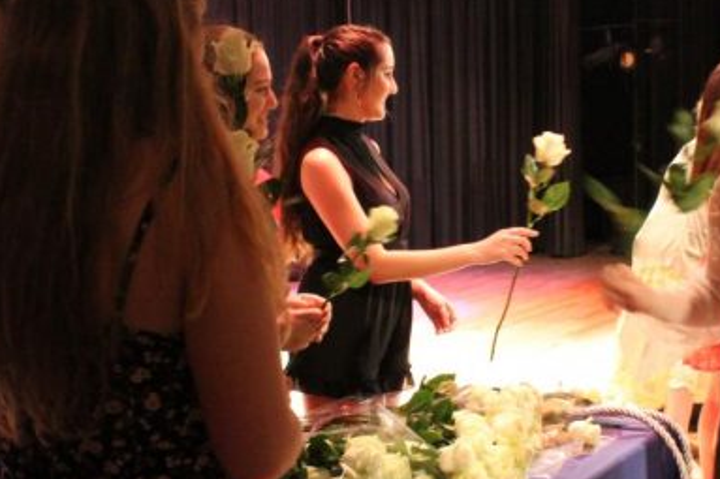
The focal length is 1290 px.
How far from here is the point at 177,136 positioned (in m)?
1.17

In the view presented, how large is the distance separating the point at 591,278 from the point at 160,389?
991 cm

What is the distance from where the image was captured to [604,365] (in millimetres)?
6928

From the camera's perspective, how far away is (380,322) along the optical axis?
2954 mm

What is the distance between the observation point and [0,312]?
1.18 meters

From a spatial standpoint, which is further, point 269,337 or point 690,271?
point 690,271

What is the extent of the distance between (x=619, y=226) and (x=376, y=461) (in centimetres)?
63

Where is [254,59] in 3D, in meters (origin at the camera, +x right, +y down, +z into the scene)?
(-0.18, -0.31, 2.20)

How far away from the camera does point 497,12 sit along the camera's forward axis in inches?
495

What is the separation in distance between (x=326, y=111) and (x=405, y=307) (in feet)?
1.64

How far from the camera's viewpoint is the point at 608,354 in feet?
24.0

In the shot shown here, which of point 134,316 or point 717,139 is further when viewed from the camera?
point 717,139

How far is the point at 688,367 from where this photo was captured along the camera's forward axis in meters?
3.95

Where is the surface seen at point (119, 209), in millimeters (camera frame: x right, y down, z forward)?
(-211, -27, 1163)

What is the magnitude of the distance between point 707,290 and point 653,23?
10.8 meters

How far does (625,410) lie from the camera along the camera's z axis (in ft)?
8.75

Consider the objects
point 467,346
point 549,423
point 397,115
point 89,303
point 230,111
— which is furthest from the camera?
point 397,115

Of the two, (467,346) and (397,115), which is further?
(397,115)

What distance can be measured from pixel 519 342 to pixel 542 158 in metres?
5.54

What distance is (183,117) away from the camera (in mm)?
1170

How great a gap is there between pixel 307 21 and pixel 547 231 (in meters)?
3.39

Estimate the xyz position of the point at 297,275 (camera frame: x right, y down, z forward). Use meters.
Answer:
(-0.15, 0.09, 3.13)

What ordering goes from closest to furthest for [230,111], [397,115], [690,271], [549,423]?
1. [230,111]
2. [549,423]
3. [690,271]
4. [397,115]
